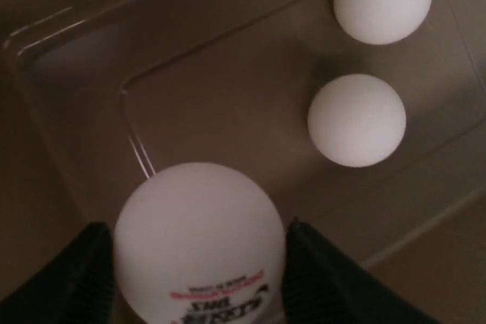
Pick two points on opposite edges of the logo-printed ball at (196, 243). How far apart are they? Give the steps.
Physical size: about 3.8 cm
Edges: (114, 243), (285, 243)
Size in the image = 285 - 114 = 171 px
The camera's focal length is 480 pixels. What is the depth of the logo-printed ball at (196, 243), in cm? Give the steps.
Distance from the camera = focal length * physical size / size in the image = 480 * 3.8 / 171 = 10.7 cm
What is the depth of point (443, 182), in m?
0.244
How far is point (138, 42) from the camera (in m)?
0.206
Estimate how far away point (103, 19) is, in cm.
20.2
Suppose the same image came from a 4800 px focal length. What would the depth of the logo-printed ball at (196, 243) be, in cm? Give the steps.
Distance from the camera = focal length * physical size / size in the image = 4800 * 3.8 / 171 = 106.7 cm
